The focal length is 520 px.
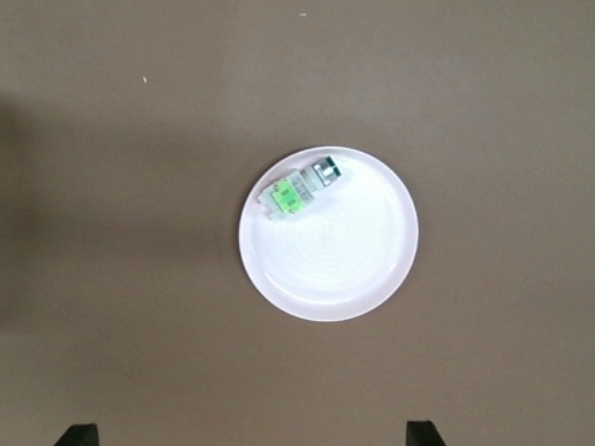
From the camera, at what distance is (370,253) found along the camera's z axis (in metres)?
0.555

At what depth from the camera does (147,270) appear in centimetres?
55.0

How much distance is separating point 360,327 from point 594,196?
28.5 cm

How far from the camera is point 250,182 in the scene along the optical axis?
1.762 ft

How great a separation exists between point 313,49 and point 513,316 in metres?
0.361

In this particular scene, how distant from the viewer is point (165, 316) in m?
0.561

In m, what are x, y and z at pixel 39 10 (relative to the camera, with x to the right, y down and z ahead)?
(-0.247, -0.204, 0.496)

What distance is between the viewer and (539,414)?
60.3cm

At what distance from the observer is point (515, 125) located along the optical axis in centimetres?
53.8

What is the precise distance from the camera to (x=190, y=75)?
0.514 meters

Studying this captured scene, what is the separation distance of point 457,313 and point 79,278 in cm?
41.3

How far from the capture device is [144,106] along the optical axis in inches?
20.39

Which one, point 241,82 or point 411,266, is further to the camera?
point 411,266

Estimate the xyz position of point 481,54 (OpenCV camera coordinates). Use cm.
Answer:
(18.2, -16.7, 52.3)

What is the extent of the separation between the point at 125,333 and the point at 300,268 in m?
0.205
